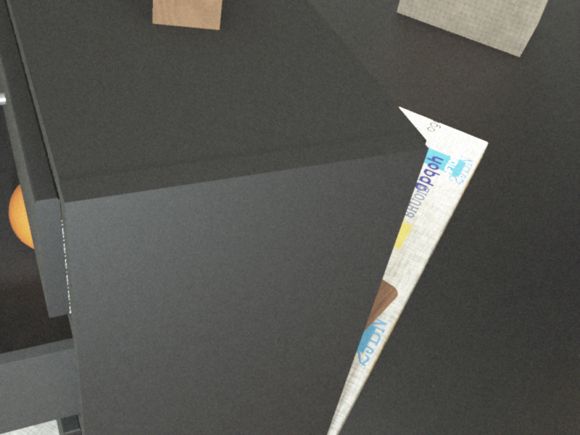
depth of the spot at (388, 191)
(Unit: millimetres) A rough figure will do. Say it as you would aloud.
Four hundred twenty-four millimetres.
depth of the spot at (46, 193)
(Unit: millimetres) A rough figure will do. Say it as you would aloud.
Three hundred sixty-three millimetres.
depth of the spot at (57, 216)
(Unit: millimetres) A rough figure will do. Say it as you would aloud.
Three hundred sixty-nine millimetres.
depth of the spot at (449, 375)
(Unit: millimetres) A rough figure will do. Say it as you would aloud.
One thousand seven hundred two millimetres.
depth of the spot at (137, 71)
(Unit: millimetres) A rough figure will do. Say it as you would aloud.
Four hundred twenty-five millimetres.
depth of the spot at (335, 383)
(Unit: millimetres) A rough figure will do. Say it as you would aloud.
Five hundred sixty-six millimetres.
